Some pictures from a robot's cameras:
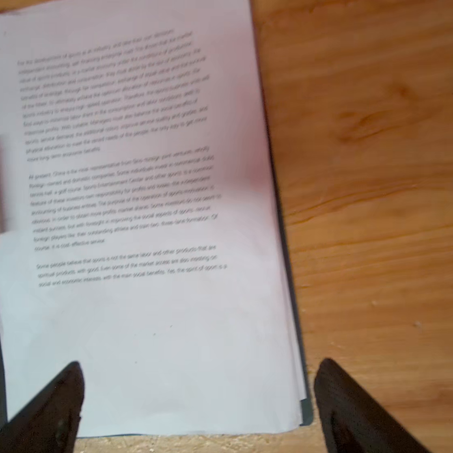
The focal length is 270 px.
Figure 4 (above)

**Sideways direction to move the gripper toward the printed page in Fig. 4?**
Left.

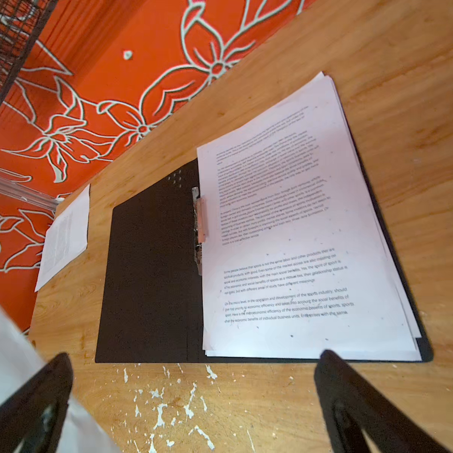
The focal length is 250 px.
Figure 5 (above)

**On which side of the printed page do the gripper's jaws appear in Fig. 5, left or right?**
Left.

